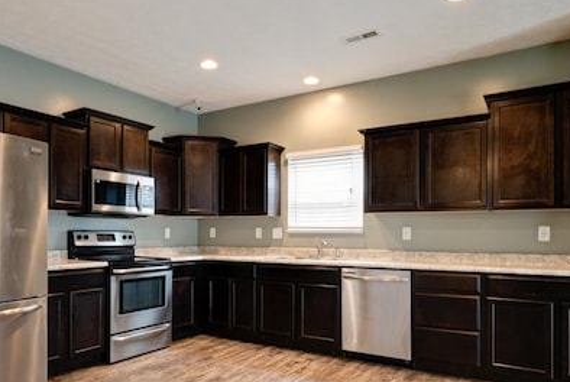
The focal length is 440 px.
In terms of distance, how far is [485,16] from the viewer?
3.55m

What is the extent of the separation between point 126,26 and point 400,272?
306cm

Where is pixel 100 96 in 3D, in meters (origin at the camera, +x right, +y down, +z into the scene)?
(-2.00, -1.01, 4.73)

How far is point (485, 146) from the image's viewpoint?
3.99 metres

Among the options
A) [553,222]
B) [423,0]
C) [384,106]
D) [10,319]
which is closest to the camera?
[10,319]

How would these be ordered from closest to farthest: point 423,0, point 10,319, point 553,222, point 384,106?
point 10,319, point 423,0, point 553,222, point 384,106

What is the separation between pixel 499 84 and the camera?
14.0 feet

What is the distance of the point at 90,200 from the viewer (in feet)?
13.2

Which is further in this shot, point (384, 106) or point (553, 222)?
point (384, 106)

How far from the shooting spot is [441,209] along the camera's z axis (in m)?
4.11

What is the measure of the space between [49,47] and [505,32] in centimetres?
383

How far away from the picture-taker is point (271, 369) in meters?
3.73

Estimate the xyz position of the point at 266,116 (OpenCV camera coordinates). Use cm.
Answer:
(-24, -90, 556)

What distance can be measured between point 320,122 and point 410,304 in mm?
2326

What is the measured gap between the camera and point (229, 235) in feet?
18.6

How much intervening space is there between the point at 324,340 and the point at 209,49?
2.92 m

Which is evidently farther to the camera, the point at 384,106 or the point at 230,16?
the point at 384,106

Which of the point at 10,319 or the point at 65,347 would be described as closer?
the point at 10,319

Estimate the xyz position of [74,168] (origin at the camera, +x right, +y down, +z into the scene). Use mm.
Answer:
(-1948, -201, 3969)

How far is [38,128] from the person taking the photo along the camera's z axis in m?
3.70

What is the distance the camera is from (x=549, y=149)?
3.68m

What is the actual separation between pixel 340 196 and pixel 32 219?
315 cm

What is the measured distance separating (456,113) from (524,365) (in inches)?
90.8
